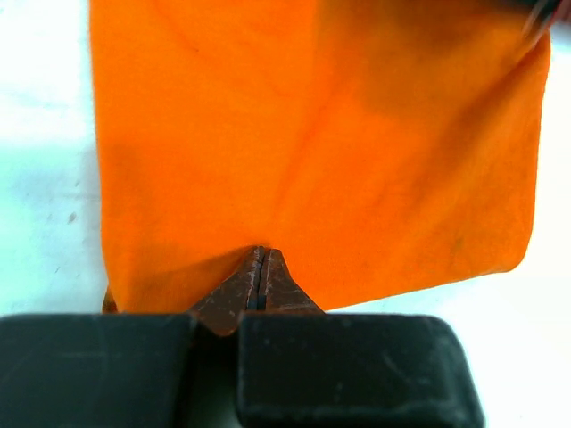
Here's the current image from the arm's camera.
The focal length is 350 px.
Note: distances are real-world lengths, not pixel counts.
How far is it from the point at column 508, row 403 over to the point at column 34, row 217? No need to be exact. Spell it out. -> thirty centimetres
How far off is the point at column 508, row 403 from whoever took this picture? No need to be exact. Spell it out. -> twenty-four centimetres
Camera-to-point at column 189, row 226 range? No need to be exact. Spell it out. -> fourteen centimetres
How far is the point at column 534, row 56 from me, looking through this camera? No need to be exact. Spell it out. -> eighteen centimetres
